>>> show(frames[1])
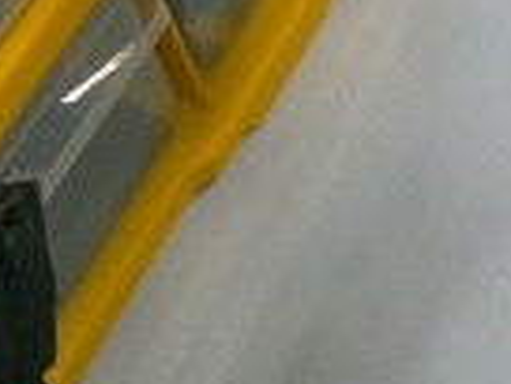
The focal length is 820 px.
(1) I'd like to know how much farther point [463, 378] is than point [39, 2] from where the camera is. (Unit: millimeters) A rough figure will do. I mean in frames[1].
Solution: Roughly 73 millimetres.
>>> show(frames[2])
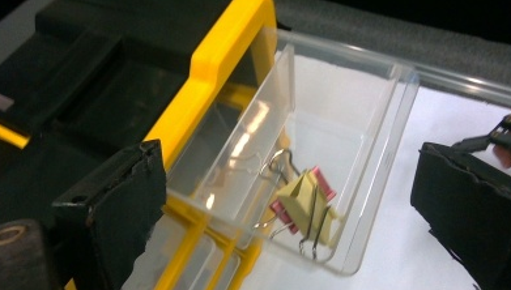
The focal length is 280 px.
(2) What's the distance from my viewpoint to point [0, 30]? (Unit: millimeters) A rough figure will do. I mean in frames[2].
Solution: Roughly 1236 millimetres.
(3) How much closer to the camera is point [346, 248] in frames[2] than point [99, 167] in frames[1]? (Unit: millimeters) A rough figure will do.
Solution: 112 millimetres.
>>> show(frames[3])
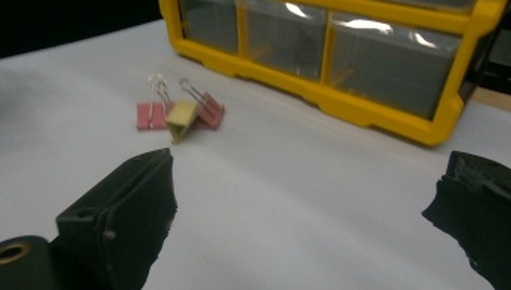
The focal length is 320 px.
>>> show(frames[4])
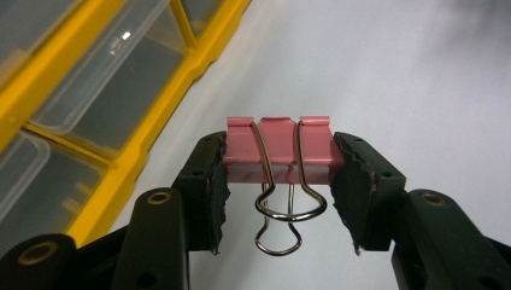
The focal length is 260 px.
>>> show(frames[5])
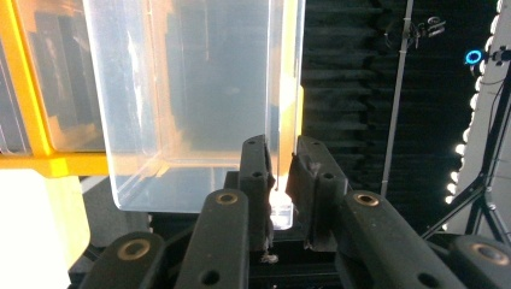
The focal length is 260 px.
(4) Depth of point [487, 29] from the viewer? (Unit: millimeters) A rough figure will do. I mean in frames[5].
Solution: Roughly 2062 millimetres.
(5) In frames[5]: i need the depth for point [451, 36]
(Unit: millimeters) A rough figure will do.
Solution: Roughly 2038 millimetres.
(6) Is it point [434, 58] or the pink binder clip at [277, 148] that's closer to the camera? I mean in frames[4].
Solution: The pink binder clip at [277, 148].
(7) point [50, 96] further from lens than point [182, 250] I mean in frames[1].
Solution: No.
